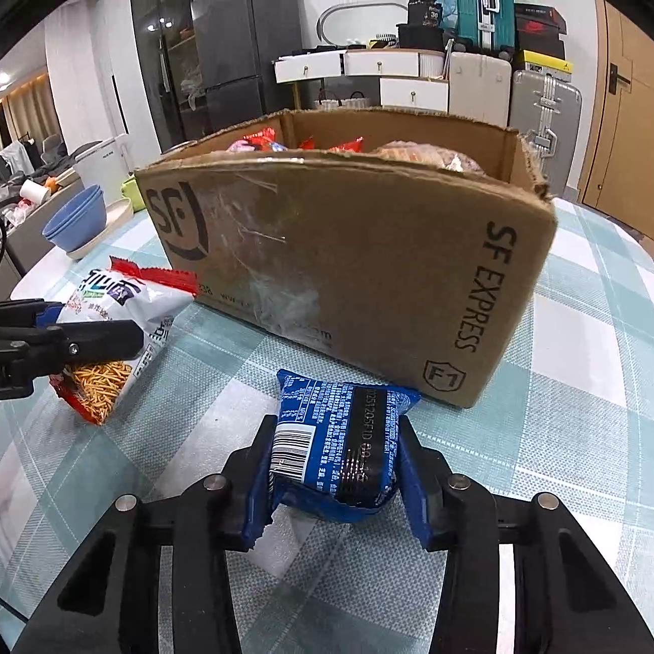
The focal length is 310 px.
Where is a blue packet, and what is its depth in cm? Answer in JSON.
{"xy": [336, 436], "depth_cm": 10.5}
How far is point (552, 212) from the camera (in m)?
0.07
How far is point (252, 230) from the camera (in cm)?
13.8
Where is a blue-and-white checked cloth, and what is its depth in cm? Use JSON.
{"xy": [593, 412], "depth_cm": 14.5}
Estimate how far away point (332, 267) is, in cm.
13.1
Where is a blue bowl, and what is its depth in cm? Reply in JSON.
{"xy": [84, 223], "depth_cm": 51.7}
